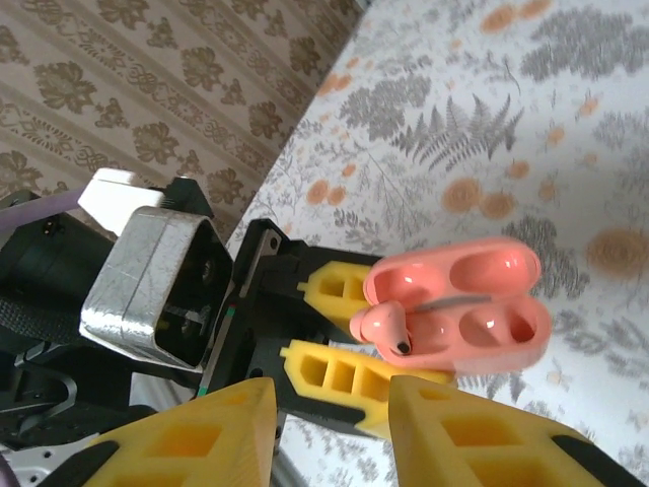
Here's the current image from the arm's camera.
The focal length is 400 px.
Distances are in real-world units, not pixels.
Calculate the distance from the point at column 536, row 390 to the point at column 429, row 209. Approx. 19.9 centimeters.
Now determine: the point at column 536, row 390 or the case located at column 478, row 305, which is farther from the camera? The point at column 536, row 390.
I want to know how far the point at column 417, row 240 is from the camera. Approx. 41.3 centimeters.
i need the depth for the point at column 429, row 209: Approx. 41.9 centimeters.
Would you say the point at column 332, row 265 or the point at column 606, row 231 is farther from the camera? The point at column 606, row 231.
